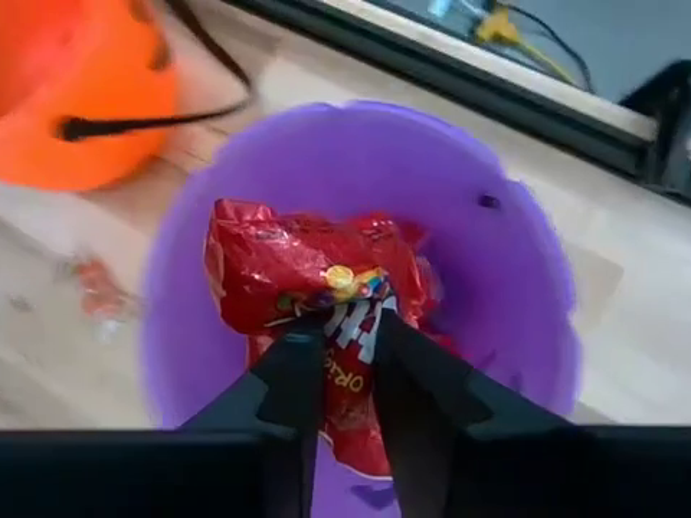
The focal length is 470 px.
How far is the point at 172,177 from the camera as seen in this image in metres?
0.335

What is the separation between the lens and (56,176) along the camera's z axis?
0.896 feet

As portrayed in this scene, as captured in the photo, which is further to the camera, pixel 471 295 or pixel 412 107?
pixel 412 107

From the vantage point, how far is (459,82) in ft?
1.030

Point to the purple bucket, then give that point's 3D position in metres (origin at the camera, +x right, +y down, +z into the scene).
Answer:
[529, 274], at (0.077, 0.006, 0.205)

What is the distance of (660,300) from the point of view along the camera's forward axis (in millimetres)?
305

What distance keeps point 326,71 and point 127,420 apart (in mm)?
286

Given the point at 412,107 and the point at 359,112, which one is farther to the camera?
the point at 412,107

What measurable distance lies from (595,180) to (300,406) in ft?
1.014

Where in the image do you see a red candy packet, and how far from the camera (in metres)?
(305,266), 0.100 metres

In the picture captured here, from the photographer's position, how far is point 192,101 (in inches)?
13.36

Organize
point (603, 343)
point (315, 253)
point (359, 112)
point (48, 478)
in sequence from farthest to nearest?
point (603, 343), point (359, 112), point (315, 253), point (48, 478)

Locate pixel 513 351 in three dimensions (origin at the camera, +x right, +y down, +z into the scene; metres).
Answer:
(0.078, 0.044, 0.226)

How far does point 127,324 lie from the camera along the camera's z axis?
326 mm

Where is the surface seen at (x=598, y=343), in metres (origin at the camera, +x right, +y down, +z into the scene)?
(0.157, 0.053, 0.304)

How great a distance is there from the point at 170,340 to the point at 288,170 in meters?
0.098

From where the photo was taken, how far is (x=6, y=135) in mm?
205

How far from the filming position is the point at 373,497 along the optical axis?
20.7 centimetres

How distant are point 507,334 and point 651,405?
0.442 ft
